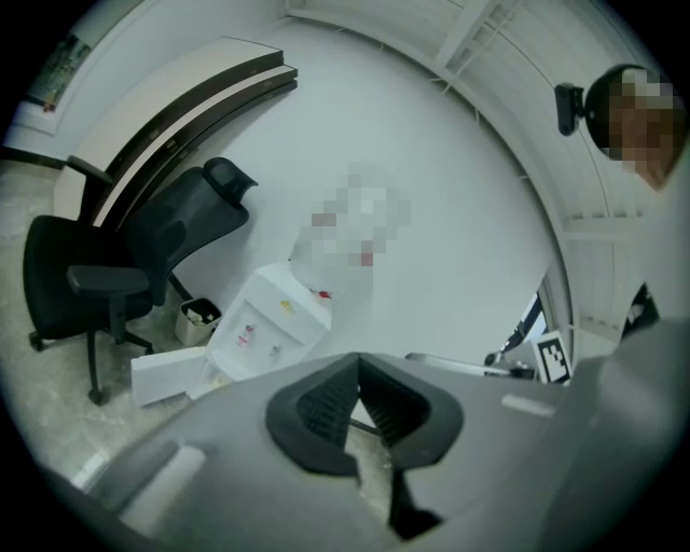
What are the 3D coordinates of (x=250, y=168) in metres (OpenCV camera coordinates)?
(-0.606, -0.641, 0.789)

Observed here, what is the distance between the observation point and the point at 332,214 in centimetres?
50.2

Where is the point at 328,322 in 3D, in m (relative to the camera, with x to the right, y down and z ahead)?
(-0.074, 0.159, 0.517)

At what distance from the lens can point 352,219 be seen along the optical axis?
1.626 feet

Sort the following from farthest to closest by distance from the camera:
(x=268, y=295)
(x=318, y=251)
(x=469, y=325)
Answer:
1. (x=469, y=325)
2. (x=318, y=251)
3. (x=268, y=295)

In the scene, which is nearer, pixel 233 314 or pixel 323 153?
pixel 233 314

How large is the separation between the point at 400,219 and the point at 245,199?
0.883 meters

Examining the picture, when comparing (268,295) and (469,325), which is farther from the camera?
(469,325)

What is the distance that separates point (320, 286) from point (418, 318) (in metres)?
0.765

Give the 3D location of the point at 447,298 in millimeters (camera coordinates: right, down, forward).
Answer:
(664, 162, 1014)

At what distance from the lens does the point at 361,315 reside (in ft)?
3.145

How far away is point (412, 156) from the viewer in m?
0.873

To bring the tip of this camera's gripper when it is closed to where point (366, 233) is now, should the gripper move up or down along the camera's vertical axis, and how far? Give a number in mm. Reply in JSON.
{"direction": "up", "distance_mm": 185}

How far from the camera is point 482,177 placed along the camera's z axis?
93.6 centimetres

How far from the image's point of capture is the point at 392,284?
0.958m

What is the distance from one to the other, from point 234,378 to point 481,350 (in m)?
1.733

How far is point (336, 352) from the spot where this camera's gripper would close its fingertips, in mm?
970

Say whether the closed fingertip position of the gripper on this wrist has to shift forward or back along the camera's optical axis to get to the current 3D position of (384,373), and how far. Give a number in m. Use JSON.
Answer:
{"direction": "back", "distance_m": 0.032}

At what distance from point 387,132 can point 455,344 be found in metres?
1.587

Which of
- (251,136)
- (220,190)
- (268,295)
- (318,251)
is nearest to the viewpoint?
(268,295)

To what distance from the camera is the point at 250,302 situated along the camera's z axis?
441mm

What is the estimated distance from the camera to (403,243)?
0.937m

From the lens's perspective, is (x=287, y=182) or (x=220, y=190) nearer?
(x=220, y=190)

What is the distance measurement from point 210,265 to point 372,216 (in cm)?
102.5

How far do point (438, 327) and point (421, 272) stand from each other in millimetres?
427

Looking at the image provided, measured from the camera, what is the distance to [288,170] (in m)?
0.818

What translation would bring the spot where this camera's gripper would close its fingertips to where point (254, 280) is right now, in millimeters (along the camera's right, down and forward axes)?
(-289, -35, 326)
